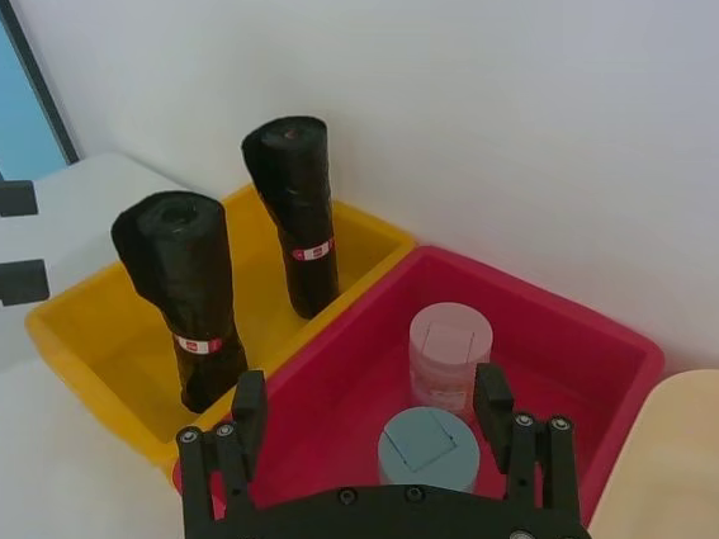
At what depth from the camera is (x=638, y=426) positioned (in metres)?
0.26

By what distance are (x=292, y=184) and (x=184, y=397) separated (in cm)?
16.7

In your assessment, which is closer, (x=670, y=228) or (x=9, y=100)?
(x=670, y=228)

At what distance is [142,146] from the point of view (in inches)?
24.64

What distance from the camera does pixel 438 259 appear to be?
1.223 feet

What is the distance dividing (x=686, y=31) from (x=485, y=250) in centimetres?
17.7

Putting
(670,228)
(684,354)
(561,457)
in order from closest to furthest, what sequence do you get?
(561,457) → (670,228) → (684,354)

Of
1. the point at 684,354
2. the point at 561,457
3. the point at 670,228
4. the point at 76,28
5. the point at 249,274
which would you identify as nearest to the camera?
the point at 561,457

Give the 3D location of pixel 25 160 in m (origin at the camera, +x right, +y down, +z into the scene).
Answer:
(-0.808, -0.264, 1.184)

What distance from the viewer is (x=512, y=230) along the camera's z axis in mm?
341

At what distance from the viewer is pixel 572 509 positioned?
12.0cm

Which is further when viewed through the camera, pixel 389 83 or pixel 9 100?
pixel 9 100

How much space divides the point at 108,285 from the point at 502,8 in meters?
0.33

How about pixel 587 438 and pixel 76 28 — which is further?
pixel 76 28

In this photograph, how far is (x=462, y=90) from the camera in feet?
1.02

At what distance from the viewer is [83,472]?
326 millimetres

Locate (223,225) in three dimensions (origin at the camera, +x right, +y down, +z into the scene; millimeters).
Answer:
(-73, -24, 269)

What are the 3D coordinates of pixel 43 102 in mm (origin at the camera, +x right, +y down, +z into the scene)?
(-471, -250, 728)

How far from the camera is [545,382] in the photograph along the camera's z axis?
14.14 inches

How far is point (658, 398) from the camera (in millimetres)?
276

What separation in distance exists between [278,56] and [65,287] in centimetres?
29.1

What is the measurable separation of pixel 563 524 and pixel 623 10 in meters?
0.23

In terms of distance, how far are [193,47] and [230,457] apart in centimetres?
42.5
